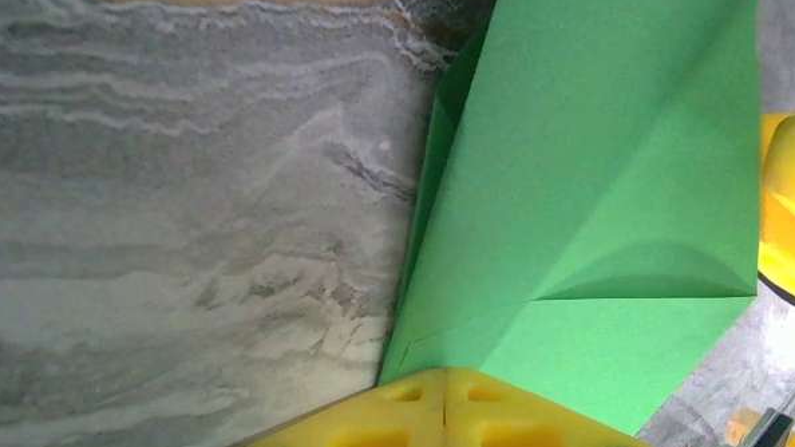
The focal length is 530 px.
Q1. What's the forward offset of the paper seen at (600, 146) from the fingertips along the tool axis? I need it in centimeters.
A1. Something like 2.6 cm.

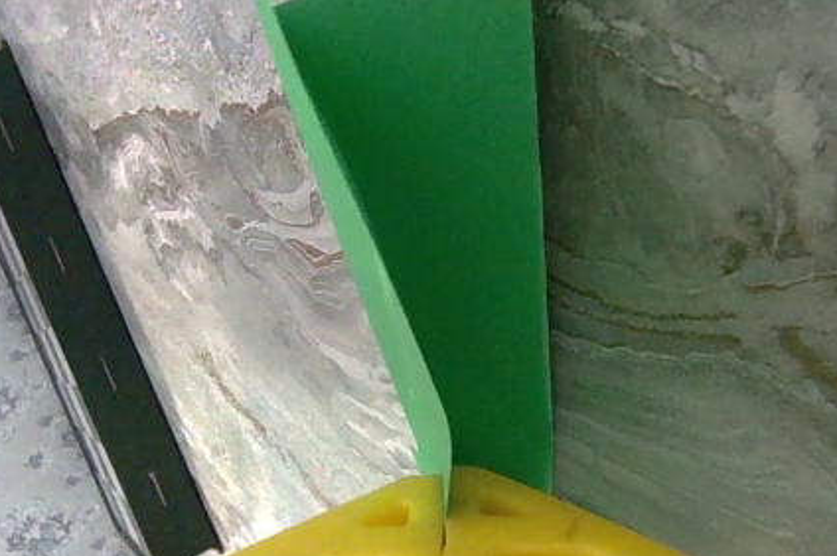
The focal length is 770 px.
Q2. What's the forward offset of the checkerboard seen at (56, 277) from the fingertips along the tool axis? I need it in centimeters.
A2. Something like 34.6 cm.

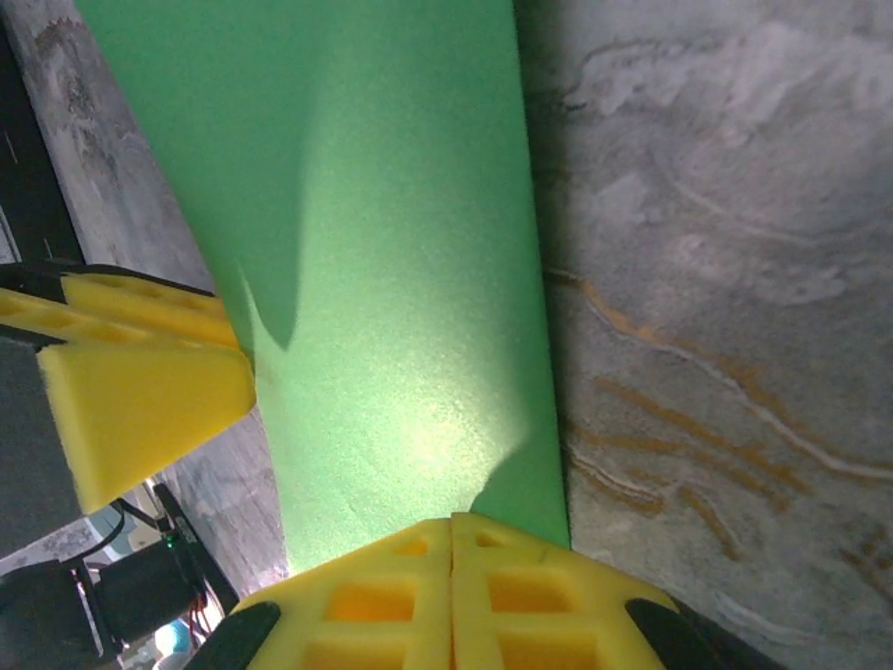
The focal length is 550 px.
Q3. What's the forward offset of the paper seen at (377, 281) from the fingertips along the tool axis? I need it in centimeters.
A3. Something like 1.0 cm.

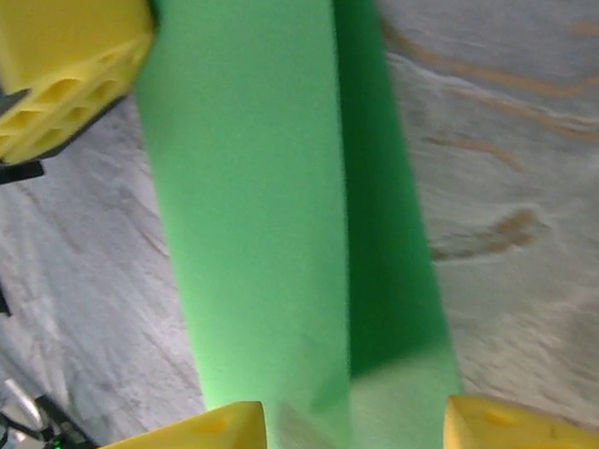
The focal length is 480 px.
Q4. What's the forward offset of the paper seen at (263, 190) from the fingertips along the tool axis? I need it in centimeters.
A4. Something like 4.6 cm.

